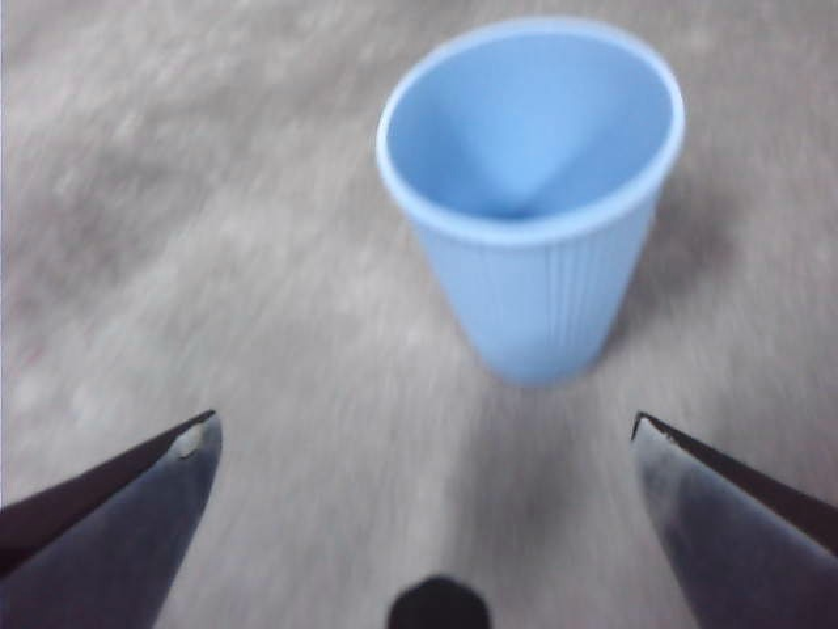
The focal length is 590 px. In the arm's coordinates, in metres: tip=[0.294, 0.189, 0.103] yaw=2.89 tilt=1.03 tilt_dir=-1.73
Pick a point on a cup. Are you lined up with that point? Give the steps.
Cup: pixel (528, 144)
Where the gripper would land, going straight down: (466, 545)
Offset right in the picture ~ 0.033 m
Offset up in the picture ~ 0.114 m
Picture right, in the arm's axes = (cos(yaw), sin(yaw)) = (cos(2.89), sin(2.89)) = (-0.969, 0.249)
Picture up, in the arm's axes = (-sin(yaw), cos(yaw)) = (-0.249, -0.969)
Move = offset right * picture right + offset up * picture up = 0.033 * (-0.969, 0.249) + 0.114 * (-0.249, -0.969) = (-0.060, -0.102) m
Goal = tip + move = (0.294, 0.189) + (-0.060, -0.102) = (0.234, 0.087) m
Length of the move = sqrt((-0.060)**2 + (-0.102)**2) = 0.118 m
Lined up (within 0.02 m)? 0.118 >= 0.02, so no
